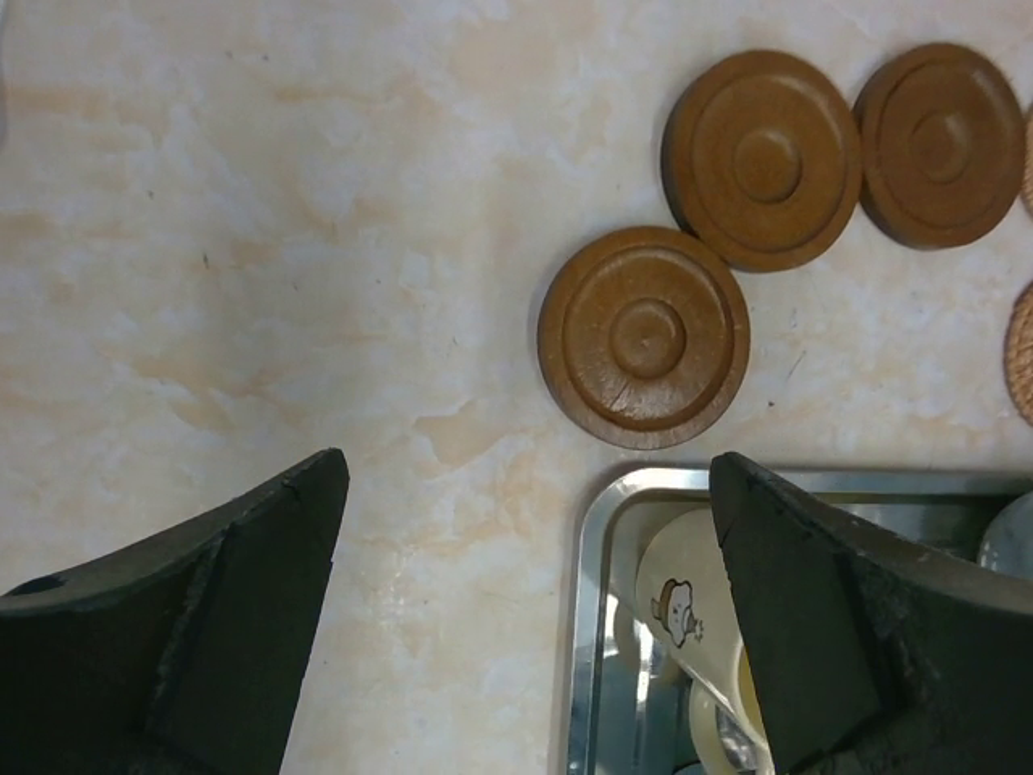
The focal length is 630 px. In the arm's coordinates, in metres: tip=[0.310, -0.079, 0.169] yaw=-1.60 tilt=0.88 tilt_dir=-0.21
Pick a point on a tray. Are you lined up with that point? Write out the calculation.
Tray: at (625, 725)
Going straight down, the gripper lands at: (465, 427)
Error right in the picture ≈ 0.083 m
Error up in the picture ≈ -0.159 m
Picture right, in the arm's axes = (cos(yaw), sin(yaw)) = (cos(-1.60), sin(-1.60)) = (-0.029, -1.000)
Picture up, in the arm's axes = (-sin(yaw), cos(yaw)) = (1.000, -0.029)
Move = error right × picture right + error up × picture up = 0.083 × (-0.029, -1.000) + (-0.159) × (1.000, -0.029) = (-0.161, -0.078) m
New position = tip + move = (0.310, -0.079) + (-0.161, -0.078) = (0.149, -0.157) m
Distance to move = √((-0.161)² + (-0.078)²) = 0.179 m
Lined up (within 0.02 m)? 0.179 ≥ 0.02, so no
